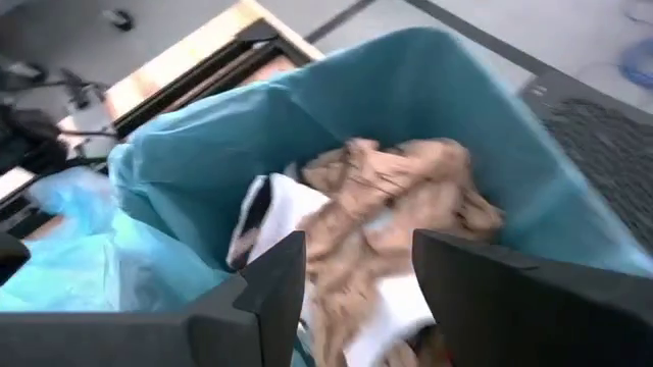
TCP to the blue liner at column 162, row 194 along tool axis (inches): 3.0
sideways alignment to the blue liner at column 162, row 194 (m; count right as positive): -0.103
